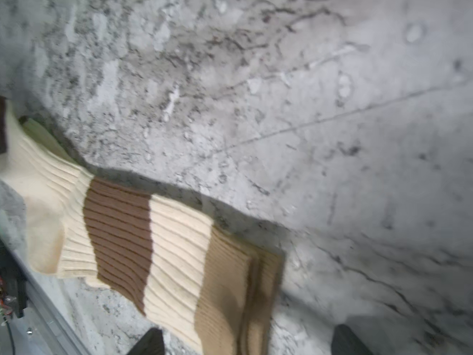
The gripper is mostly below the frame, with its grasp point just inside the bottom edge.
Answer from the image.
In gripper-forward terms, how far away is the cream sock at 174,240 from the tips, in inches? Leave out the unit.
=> 1.7
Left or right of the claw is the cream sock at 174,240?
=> left
